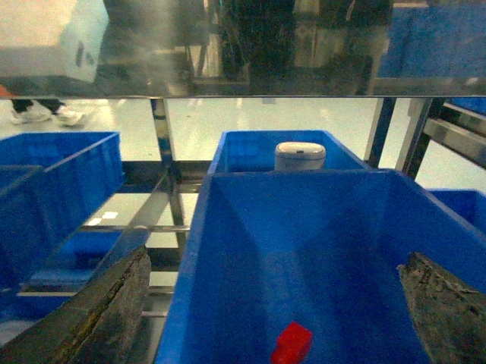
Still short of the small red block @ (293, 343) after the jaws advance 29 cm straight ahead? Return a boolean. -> false
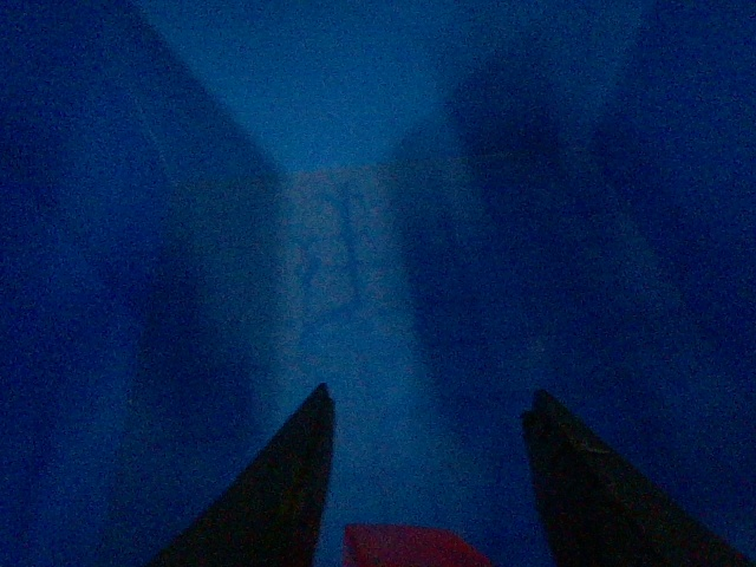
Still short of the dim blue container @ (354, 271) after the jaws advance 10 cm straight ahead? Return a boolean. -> true
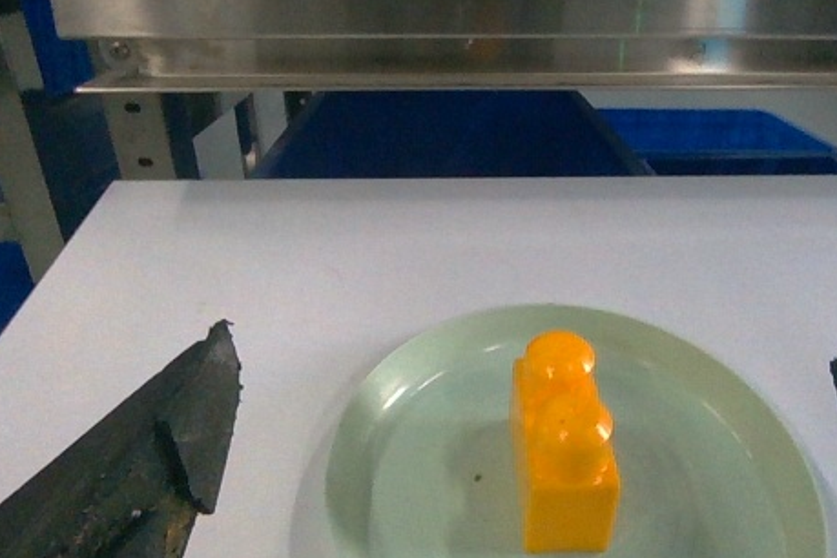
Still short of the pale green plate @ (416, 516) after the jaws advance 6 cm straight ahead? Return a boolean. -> true
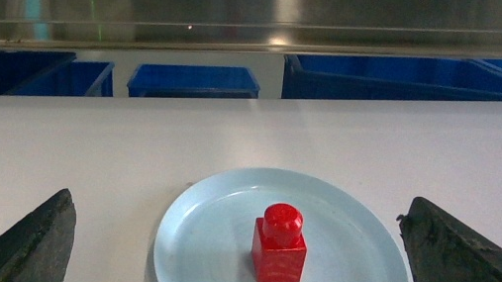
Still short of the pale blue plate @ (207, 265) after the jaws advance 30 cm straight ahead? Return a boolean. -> false
